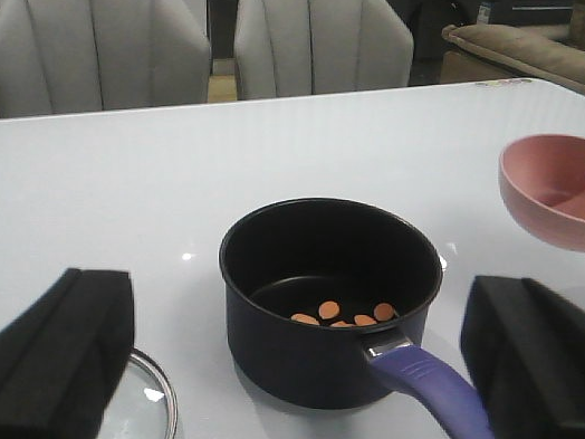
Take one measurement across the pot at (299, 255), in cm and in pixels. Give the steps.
Actual size ≈ 14.9 cm
Edges: (346, 406), (414, 227)
Size in pixels = sqrt((414 - 346)^2 + (406 - 227)^2) = 191 px
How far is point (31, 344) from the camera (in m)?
0.082
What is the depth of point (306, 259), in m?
0.513
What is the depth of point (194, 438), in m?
0.376
